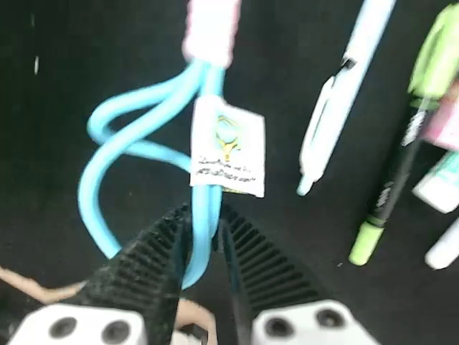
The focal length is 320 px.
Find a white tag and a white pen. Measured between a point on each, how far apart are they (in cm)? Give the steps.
White tag: at (226, 132), depth ≈ 11.8 cm
White pen: at (340, 90), depth ≈ 15.9 cm
Offset across the image ≈ 6.1 cm
Depth offset = 15.9 - 11.8 = 4.1 cm
Straight-line distance = √(offset across the image² + depth offset²) = √(6.1² + 4.1²) = 7.3 cm
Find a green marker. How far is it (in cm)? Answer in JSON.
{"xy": [437, 64], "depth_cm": 15.5}
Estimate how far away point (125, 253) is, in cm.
9.8
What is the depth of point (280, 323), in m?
0.075
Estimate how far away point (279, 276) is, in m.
0.092
